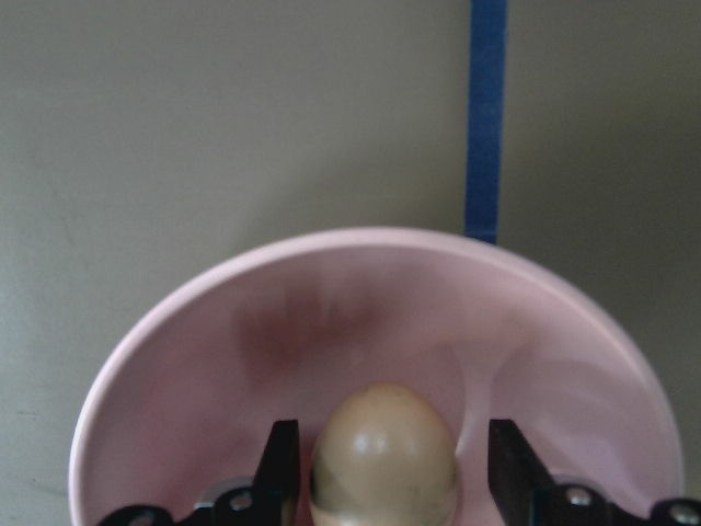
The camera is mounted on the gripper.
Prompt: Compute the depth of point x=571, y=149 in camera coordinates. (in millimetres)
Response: It's roughly 144mm from the lens.

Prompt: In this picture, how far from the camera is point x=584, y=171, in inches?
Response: 5.7in or so.

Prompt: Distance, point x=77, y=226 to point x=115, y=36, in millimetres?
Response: approx 56mm

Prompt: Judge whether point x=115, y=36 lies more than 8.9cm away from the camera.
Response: yes

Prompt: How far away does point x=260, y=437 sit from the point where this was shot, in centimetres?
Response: About 15.7cm from the camera.

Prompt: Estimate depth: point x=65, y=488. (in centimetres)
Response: Around 17.7cm.

